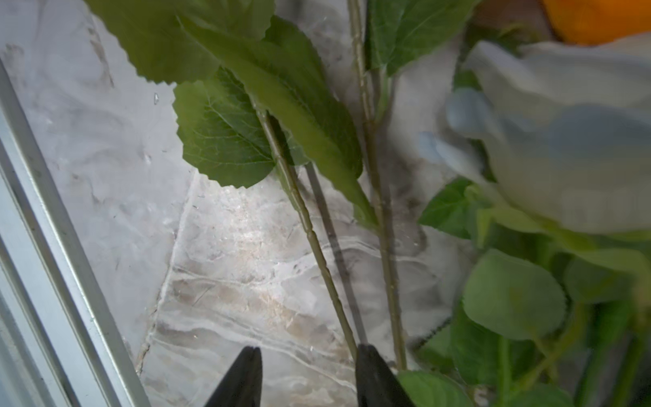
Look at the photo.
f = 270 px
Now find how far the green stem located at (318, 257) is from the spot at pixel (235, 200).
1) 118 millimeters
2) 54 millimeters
2)

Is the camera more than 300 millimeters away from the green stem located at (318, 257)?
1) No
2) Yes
1)

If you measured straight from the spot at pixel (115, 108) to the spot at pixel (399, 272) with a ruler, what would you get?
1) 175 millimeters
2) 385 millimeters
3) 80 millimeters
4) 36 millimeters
1)

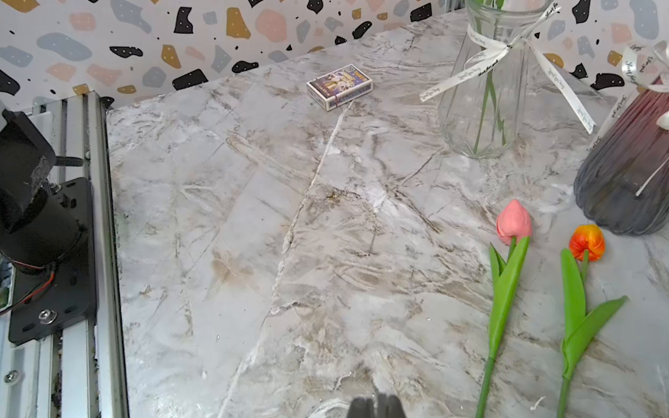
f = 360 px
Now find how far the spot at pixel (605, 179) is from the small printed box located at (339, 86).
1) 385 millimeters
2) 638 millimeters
1)

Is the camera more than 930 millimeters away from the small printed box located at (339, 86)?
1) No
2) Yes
1)

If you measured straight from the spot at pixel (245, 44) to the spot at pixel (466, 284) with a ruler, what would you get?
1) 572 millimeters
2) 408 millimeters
1)

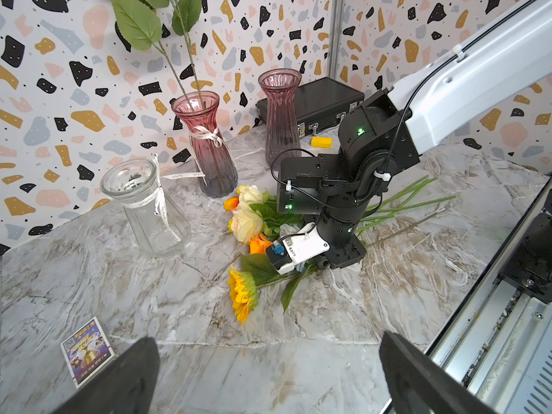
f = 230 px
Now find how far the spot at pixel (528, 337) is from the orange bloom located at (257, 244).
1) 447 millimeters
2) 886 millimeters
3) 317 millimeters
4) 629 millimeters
1)

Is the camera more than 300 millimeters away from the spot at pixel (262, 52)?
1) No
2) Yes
2)

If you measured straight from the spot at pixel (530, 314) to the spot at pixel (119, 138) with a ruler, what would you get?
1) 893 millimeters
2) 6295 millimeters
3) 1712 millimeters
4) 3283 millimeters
1)

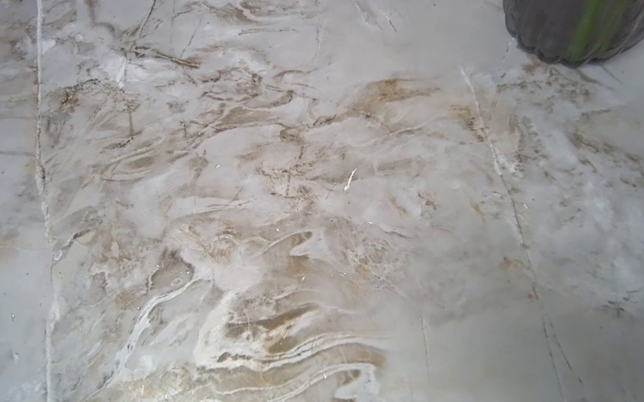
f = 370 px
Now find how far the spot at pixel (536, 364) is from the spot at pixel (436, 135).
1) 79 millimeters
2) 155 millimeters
2)

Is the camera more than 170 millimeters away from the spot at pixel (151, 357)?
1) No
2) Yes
2)

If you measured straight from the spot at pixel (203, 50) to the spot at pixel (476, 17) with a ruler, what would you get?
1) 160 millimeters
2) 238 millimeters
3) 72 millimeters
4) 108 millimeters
2)

